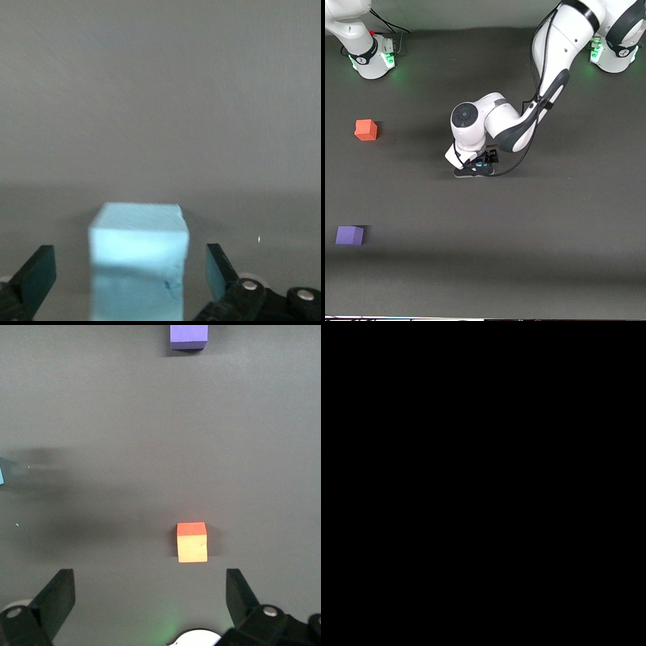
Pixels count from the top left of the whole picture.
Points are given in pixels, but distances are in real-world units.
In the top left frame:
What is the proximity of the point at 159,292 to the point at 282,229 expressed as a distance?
118mm

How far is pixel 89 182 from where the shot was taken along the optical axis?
0.204m

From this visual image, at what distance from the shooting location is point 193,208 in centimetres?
20.8

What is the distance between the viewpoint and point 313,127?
0.204 meters

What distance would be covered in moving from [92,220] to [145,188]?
5.1cm

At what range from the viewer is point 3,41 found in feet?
0.632

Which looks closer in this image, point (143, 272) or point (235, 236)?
point (143, 272)

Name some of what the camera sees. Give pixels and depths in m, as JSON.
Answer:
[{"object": "blue block", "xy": [139, 257], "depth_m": 0.146}]

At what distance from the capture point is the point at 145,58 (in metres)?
0.196

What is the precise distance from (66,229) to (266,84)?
0.639 feet

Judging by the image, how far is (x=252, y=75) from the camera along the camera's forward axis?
199mm

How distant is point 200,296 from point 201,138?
0.131 m

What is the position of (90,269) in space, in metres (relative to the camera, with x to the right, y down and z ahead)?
(-0.058, 0.091, 0.210)

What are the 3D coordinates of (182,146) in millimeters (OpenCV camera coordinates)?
(17, -11, 203)

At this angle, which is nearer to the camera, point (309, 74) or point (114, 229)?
point (114, 229)

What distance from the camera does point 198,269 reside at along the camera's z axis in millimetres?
213

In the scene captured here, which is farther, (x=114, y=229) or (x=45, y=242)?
(x=45, y=242)

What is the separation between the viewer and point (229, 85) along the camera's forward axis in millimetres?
199
